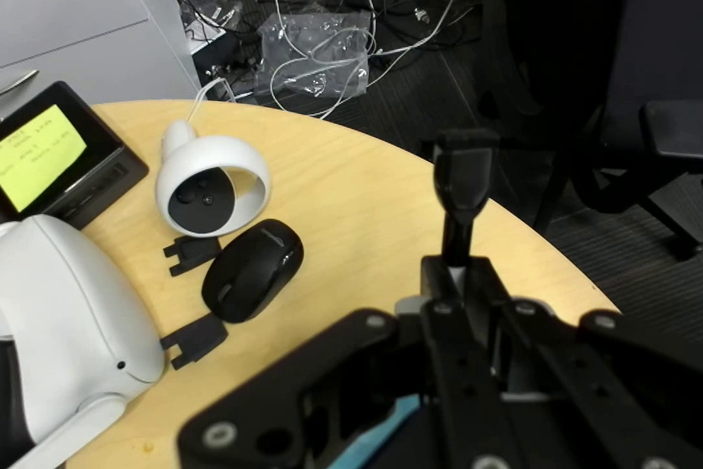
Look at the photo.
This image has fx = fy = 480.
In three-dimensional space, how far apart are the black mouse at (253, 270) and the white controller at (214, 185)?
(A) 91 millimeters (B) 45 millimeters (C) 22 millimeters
A

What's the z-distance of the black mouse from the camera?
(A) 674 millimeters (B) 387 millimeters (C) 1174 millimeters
B

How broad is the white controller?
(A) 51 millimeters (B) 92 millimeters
B

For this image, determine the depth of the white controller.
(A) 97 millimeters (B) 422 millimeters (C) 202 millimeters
B

